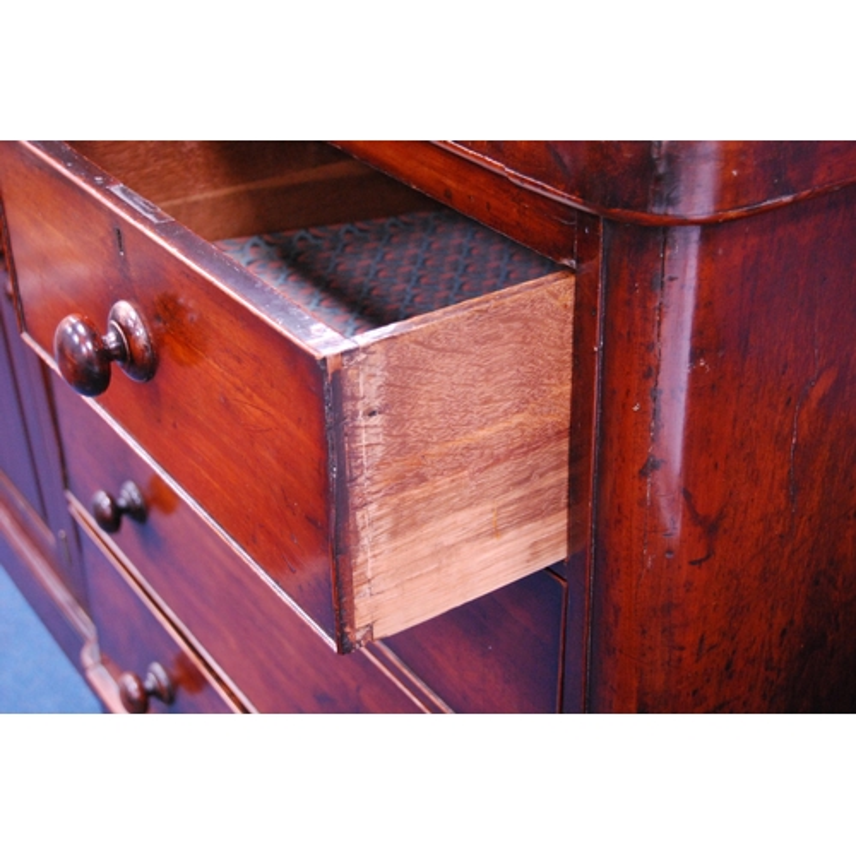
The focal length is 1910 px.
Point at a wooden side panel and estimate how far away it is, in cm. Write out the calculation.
Pixel: (454, 456)
Opposite edges: (389, 634), (523, 285)
Size in the image = √((523 - 389)² + (634 - 285)²) = 374 px
Actual size ≈ 20.5 cm
Distance = focal length × actual size / size in the image = 1910 × 20.5 / 374 = 104.7 cm
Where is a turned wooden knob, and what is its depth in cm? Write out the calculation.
Pixel: (103, 350)
Opposite edges: (57, 360), (149, 339)
Size in the image = √((149 - 57)² + (360 - 339)²) = 94 px
Actual size ≈ 5.7 cm
Distance = focal length × actual size / size in the image = 1910 × 5.7 / 94 = 115.8 cm
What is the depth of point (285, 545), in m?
1.073
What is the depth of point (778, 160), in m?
0.990
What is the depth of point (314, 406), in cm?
99.2
